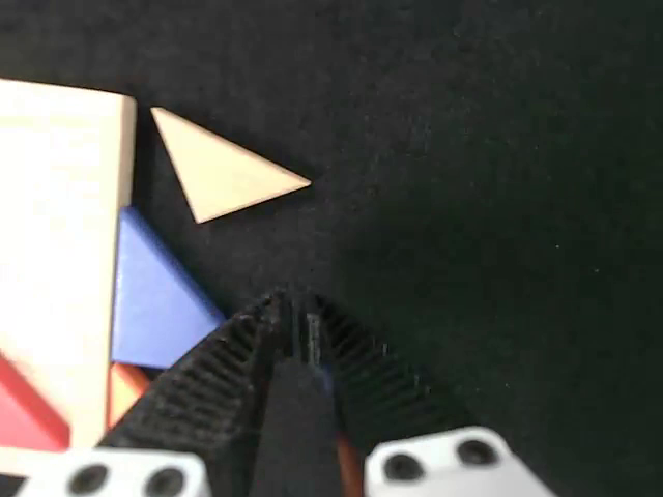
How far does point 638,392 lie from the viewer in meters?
0.153

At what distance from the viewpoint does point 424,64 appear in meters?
0.138

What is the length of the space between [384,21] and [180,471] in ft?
0.406

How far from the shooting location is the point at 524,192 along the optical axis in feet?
0.468

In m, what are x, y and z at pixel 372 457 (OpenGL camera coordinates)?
(0.008, -0.035, -0.077)

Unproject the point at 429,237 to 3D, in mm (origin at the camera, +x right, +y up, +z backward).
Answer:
(32, 1, -146)

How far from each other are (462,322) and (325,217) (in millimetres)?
55

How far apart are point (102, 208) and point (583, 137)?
0.473ft

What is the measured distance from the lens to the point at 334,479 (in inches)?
6.39

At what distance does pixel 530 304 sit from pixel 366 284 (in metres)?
0.052

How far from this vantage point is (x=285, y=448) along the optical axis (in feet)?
0.524

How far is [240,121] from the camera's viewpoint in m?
0.142

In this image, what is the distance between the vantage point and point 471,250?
146 mm

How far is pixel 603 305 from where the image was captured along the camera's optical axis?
14.8 cm

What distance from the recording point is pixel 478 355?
0.152 metres

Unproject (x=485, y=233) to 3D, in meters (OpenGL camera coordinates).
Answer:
(0.049, 0.002, -0.145)

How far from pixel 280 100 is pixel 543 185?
0.272ft

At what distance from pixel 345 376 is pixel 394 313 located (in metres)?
0.055
